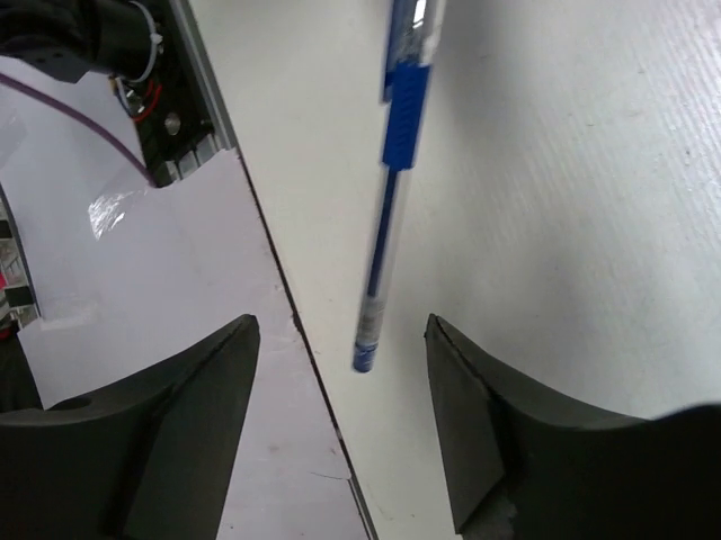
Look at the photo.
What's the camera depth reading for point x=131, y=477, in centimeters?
6.8cm.
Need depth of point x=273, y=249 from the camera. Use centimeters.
36.1cm.
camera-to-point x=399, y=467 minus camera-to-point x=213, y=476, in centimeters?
21.7cm.
